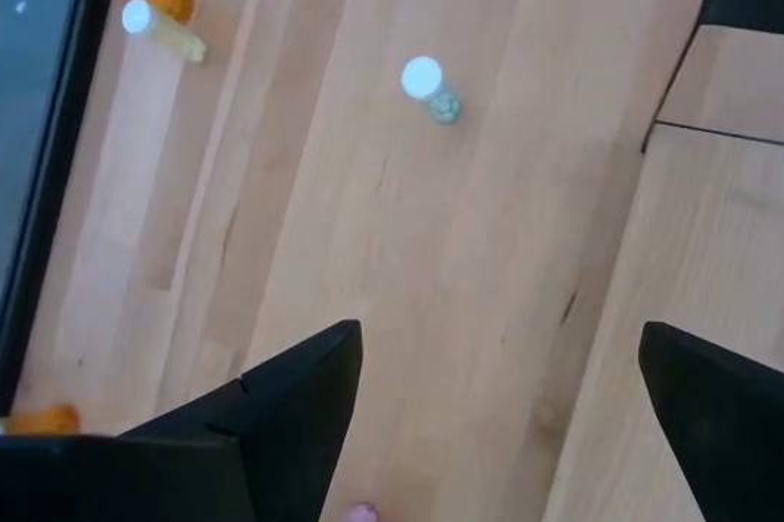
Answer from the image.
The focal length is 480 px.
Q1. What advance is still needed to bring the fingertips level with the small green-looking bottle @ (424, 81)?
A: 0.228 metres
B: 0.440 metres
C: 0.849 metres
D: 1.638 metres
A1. A

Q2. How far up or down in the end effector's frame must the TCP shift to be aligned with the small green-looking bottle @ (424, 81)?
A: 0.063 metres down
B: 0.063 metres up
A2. B

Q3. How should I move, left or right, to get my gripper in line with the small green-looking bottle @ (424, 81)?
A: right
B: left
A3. B

